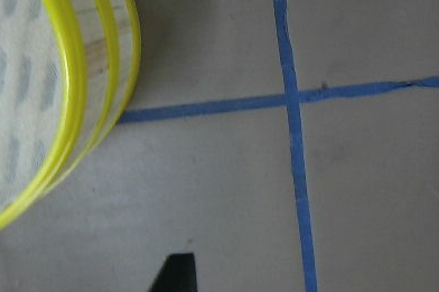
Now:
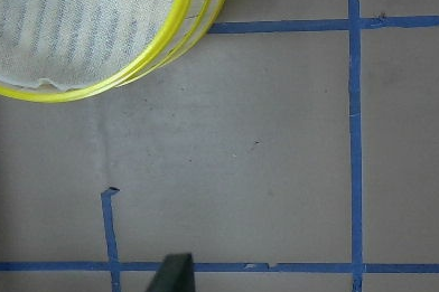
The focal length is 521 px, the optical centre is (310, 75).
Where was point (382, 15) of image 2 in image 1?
[323, 85]
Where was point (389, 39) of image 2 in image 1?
[333, 112]
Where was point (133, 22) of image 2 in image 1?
[14, 143]
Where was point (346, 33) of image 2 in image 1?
[283, 109]
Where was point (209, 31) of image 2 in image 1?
[121, 121]
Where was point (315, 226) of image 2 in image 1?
out of view
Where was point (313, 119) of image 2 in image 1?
[253, 208]
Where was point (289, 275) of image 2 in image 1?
out of view
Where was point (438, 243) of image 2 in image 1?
out of view
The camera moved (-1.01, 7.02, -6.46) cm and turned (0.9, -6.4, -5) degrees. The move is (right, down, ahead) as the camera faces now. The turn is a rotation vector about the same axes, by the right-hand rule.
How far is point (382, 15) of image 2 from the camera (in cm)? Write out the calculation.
Match in image 1: (323, 85)
Lens distortion: small
Without the rotation = (323, 85) rotated by (-0.9, 6.4, 5) degrees = (380, 97)
Parallax in y = 97 − 15 = 82 px
Pixels from centre = 97 − 75 = 22 px
Depth = (focal length × move down − pixels from centre × move ahead) / parallax = (521 × 7.02 − 22 × (-6.46)) / 82 = (3657.42 − (-142.12)) / 82 = 3799.54 / 82 = 46.3 cm
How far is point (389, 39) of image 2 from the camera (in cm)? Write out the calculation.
Match in image 1: (333, 112)
Lens distortion: small
Without the rotation = (333, 112) rotated by (-0.9, 6.4, 5) degrees = (388, 125)
Parallax in y = 125 − 39 = 86 px
Pixels from centre = 125 − 75 = 50 px
Depth = (focal length × move down − pixels from centre × move ahead) / parallax = (521 × 7.02 − 50 × (-6.46)) / 86 = (3657.42 − (-323)) / 86 = 3980.42 / 86 = 46.3 cm
